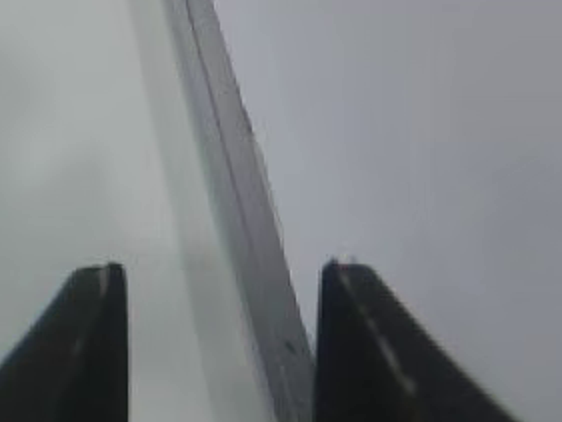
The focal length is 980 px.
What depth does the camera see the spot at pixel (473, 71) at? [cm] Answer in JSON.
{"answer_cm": 39.8}

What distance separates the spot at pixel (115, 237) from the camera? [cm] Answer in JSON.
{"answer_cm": 36.0}

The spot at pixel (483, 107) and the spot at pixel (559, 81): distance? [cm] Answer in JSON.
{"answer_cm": 3.4}

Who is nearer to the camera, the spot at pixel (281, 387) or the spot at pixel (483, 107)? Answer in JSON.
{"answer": "spot at pixel (281, 387)"}

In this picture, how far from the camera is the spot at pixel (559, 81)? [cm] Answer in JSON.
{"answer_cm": 39.7}

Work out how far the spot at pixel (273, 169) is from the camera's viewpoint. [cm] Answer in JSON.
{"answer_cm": 37.4}

